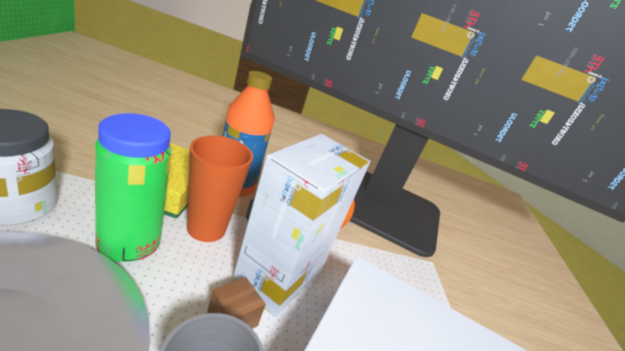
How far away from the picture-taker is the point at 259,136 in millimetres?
477

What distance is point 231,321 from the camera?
0.876ft

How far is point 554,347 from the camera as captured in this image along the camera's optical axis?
0.459 meters

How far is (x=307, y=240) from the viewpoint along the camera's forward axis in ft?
1.040

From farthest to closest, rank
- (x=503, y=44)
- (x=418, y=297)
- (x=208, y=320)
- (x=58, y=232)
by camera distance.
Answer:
(x=503, y=44), (x=58, y=232), (x=418, y=297), (x=208, y=320)

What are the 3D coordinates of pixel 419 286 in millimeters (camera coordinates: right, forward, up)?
(142, 474, -147)

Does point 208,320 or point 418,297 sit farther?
point 418,297

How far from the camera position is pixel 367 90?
21.48 inches

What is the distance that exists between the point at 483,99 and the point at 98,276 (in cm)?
50.3

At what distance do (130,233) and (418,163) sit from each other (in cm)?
65.0

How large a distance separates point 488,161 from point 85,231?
0.526 metres

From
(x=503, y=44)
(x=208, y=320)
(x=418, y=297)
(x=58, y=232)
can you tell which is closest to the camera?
(x=208, y=320)

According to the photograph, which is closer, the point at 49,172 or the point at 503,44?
the point at 49,172

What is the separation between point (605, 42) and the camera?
42.3 centimetres

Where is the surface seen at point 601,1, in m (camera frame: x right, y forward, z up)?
(0.331, 0.410, 0.199)

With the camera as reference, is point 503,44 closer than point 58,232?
No

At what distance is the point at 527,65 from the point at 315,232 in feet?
1.180

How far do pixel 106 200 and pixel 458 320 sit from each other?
0.343 metres

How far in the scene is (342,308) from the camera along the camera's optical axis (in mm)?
307

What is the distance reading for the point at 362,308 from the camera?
313 mm

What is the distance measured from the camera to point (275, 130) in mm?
748

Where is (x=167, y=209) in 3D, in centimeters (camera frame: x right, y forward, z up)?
(-17.6, 43.6, -4.1)

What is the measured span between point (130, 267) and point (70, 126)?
0.303 metres
